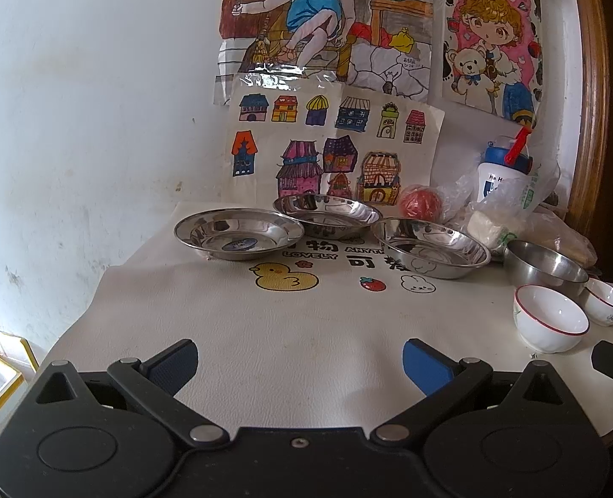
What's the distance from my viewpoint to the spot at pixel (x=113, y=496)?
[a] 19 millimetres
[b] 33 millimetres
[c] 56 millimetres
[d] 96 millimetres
[b] 33 millimetres
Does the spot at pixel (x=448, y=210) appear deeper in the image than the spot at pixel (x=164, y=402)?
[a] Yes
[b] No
[a] Yes
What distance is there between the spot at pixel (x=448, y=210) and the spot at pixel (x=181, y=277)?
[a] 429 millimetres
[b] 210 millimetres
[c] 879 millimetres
[a] 429 millimetres
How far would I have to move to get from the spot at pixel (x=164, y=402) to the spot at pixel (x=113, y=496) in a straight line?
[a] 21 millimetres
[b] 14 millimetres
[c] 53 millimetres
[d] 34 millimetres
[d] 34 millimetres
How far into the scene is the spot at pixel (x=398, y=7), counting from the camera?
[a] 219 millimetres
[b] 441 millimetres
[b] 441 millimetres
